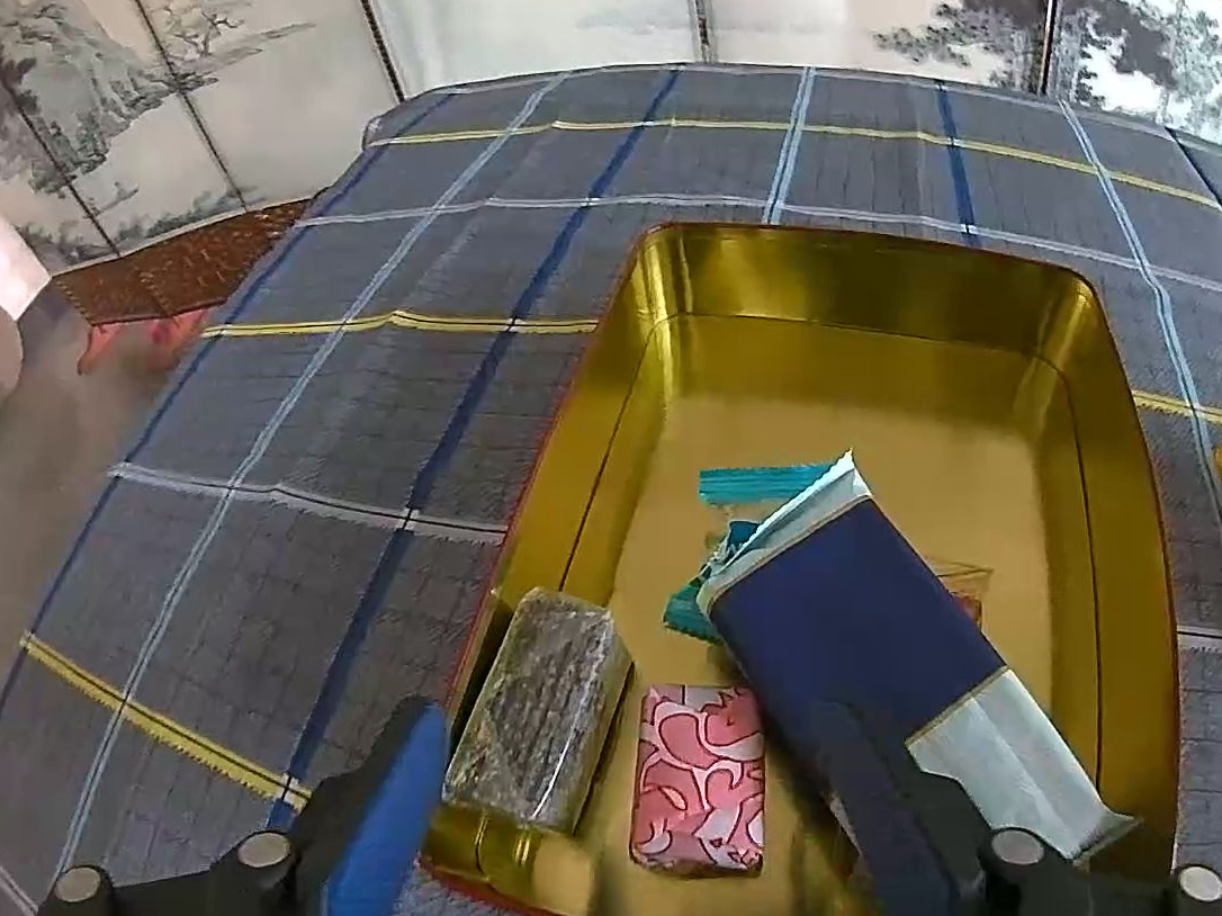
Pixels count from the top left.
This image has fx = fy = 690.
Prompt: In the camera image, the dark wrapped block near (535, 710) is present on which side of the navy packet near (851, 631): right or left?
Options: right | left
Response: left

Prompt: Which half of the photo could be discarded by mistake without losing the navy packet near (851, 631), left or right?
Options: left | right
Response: left

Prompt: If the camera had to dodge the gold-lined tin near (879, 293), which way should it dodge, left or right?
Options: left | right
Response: left

